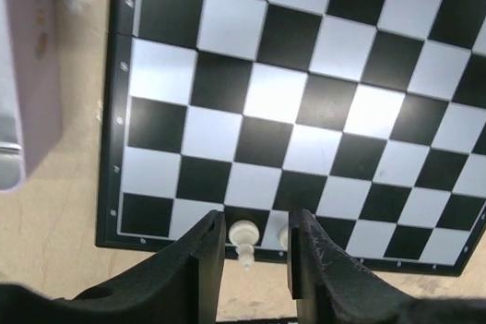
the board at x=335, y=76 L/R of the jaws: right
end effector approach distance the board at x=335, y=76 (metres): 0.11
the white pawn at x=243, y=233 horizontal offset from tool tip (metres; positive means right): -0.02
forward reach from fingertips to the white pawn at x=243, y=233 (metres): 0.05
